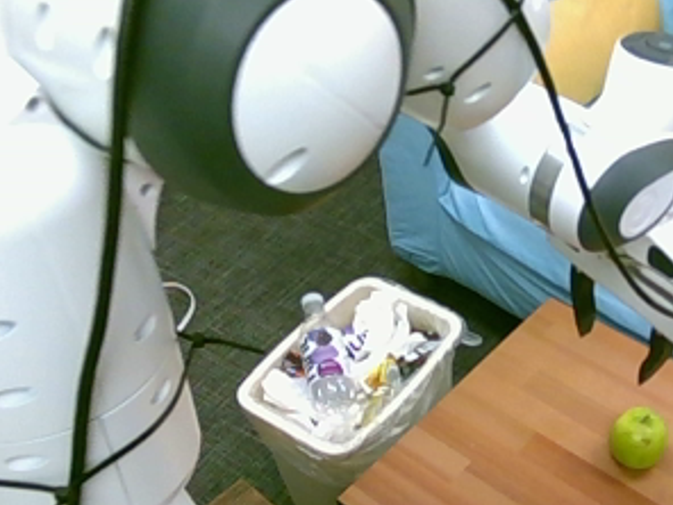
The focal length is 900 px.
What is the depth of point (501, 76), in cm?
46.2
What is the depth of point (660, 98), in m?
0.657
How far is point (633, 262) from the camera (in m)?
0.812
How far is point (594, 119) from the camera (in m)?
0.654
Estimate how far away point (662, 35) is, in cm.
68.4
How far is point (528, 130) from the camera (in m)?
0.666
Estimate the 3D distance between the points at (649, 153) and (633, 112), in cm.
3.2
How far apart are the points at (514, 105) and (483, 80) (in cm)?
22.8
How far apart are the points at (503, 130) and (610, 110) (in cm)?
8.1
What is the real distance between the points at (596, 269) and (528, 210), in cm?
18.9
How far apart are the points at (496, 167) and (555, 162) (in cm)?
5.4
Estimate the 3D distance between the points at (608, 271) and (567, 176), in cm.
21.5
